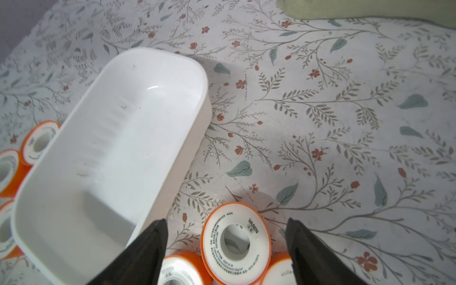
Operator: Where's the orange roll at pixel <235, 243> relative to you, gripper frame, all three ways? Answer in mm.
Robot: Right 10 mm / down 96 mm / forward 53 mm.
